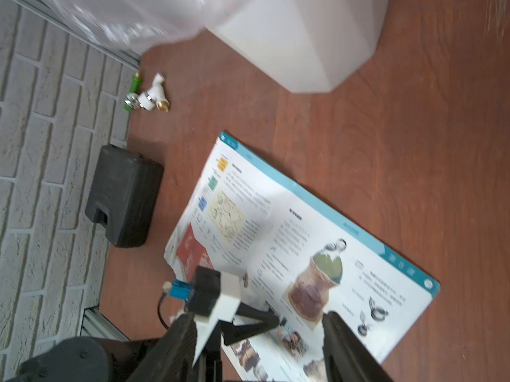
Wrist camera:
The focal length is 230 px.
Should an alarm that triggers when the open illustrated paper book is right of the gripper in the camera view stay silent? no
Would a sideways shift to the camera's left take the gripper away from or toward the open illustrated paper book? away from
